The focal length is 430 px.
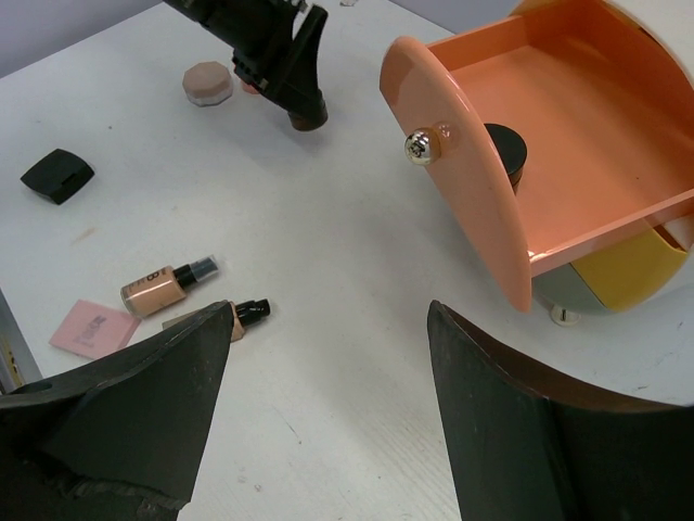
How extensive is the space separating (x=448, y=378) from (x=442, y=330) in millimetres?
15

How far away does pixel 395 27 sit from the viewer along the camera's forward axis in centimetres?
67.3

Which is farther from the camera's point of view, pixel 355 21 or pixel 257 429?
pixel 355 21

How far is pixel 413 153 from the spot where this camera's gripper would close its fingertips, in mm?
146

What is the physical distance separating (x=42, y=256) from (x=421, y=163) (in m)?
0.462

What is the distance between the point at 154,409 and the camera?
0.092m

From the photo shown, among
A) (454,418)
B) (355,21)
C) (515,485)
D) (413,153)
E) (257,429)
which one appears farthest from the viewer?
(355,21)

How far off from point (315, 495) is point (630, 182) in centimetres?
32.2

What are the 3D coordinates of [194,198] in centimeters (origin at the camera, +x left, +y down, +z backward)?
(18.7, -8.4, -51.8)

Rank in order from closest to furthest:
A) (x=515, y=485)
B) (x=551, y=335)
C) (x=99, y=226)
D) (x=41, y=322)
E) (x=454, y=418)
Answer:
(x=515, y=485) → (x=454, y=418) → (x=551, y=335) → (x=41, y=322) → (x=99, y=226)

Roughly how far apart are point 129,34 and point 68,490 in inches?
33.53

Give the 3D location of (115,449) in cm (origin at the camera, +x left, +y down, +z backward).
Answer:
(4.2, 3.3, -7.7)

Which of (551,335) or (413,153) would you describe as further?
(551,335)

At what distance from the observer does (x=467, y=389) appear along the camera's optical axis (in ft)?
0.341

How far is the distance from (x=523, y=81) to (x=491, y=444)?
30.6 cm

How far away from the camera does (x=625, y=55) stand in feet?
0.957

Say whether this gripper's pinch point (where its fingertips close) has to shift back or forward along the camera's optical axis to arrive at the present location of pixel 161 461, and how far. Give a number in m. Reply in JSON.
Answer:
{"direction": "back", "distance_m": 0.054}

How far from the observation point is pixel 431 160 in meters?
0.257

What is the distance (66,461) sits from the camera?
2.50 inches

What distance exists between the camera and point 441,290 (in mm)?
430

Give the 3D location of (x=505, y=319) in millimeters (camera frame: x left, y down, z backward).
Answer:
(-153, 51, -409)

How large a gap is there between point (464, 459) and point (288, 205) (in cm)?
42.4

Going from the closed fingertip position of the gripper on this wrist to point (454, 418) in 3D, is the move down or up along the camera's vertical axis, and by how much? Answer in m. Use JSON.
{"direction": "down", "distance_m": 0.025}

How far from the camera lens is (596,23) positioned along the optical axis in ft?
1.000

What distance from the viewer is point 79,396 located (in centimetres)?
7.0

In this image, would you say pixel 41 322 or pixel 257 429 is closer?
pixel 257 429

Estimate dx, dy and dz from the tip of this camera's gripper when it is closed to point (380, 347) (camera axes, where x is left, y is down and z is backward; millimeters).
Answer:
(-37, 60, -254)
